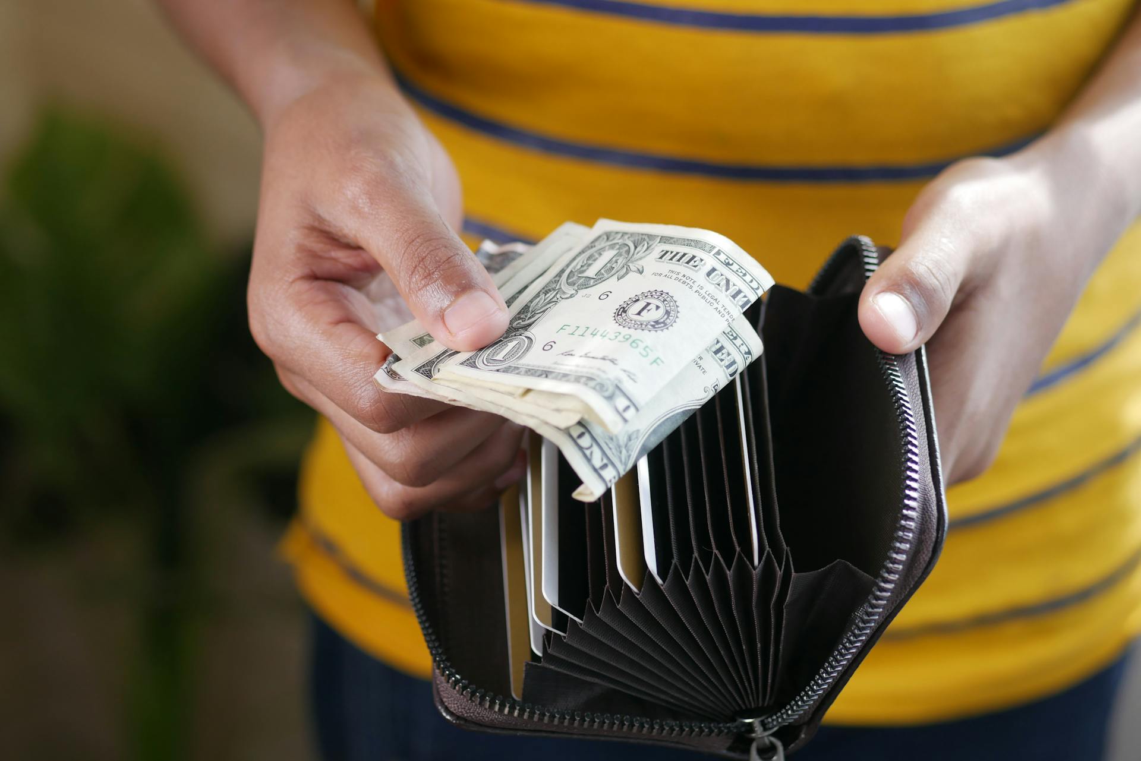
Report the point-to-point distance between the spot at 1109,313 and the spot at 750,98. (Unit: cm) Digits only.
Answer:
13.3
Give me the depth of the credit card in wallet near 513,589. (Unit: cm) Digits only.
Answer:
35.9
How far does the spot at 761,228 lie from the point of view of this shot, in cm? Digits only.
Answer:
43.0
Camera-to-spot at 1109,313 range, in cm? Digits only.
Answer:
44.1
If I'm looking through this camera, how far away is the spot at 616,11, in cm? Digits only.
Answer:
41.5
Judging from the image, how far is the spot at 761,228 from the credit card in wallet near 513,589, in cm? Digits only.
Answer:
14.1
So how far away from us is the spot at 750,98 in this picture, in cm? Digits only.
Answer:
41.3
